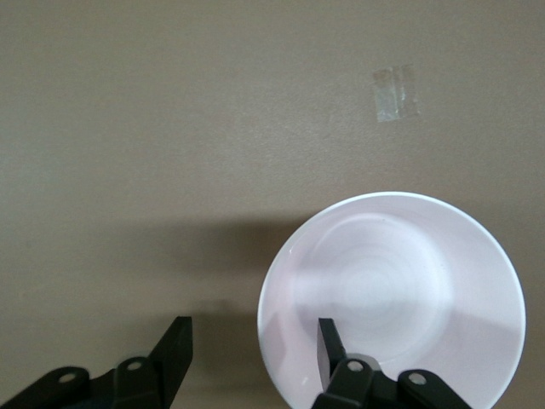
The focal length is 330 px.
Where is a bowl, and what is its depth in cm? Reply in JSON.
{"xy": [391, 290], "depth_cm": 19.1}
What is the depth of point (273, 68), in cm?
18.8
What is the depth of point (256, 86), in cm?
18.9
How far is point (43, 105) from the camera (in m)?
0.20
